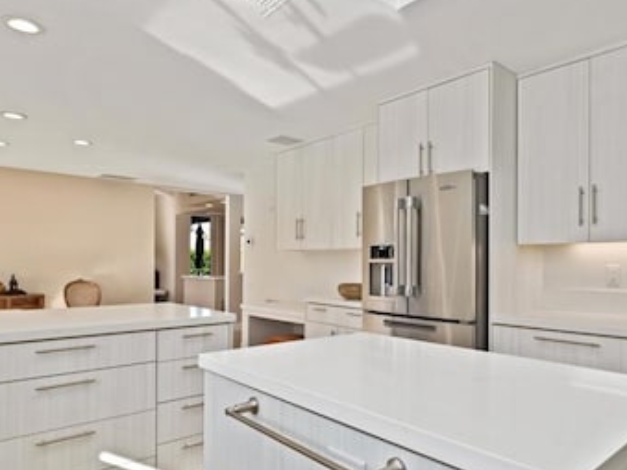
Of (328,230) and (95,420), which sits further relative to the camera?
(328,230)

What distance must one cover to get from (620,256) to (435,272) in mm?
1119

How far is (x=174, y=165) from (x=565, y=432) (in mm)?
5783

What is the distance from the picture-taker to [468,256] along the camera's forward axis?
2.78 m

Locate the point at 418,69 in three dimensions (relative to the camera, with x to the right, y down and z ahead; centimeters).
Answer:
(66, -99, 295)

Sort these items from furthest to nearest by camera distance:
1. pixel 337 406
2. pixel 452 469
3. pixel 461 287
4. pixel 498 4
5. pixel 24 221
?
1. pixel 24 221
2. pixel 461 287
3. pixel 498 4
4. pixel 337 406
5. pixel 452 469

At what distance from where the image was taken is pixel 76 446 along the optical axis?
2.19 meters

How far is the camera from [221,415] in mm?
1380

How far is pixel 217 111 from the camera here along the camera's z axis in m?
3.92

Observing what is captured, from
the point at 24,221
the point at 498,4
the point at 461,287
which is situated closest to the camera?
the point at 498,4

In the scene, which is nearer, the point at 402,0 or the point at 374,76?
the point at 402,0

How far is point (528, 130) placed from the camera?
288 cm

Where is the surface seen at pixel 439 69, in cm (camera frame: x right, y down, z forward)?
(78, -99, 293)

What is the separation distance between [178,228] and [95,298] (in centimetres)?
317

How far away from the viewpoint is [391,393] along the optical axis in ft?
3.37

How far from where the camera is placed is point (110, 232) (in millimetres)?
7773

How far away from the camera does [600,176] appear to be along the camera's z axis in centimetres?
251

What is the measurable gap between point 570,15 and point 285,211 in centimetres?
333

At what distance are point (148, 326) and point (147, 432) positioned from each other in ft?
1.64

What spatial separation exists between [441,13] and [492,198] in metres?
1.07

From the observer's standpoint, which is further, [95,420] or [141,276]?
[141,276]

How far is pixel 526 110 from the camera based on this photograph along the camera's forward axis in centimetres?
290

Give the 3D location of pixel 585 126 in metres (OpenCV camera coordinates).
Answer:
(1.52, -0.60, 2.59)
